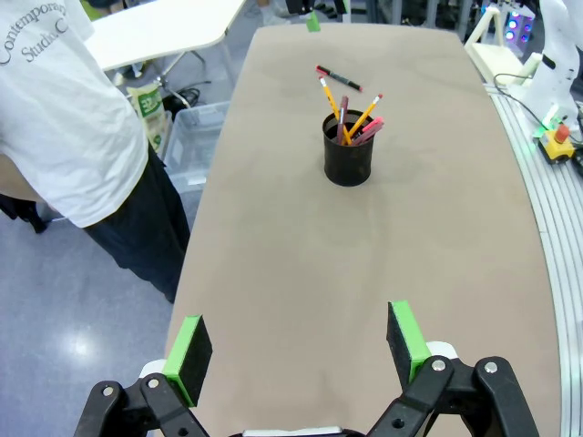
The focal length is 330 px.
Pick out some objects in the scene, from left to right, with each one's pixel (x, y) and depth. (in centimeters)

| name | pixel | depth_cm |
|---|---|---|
| green white bag | [147, 100] | 166.3 |
| white folding table | [158, 28] | 99.5 |
| clear plastic bin | [189, 155] | 188.2 |
| black pen cup | [345, 166] | 51.3 |
| pink pen | [370, 132] | 46.6 |

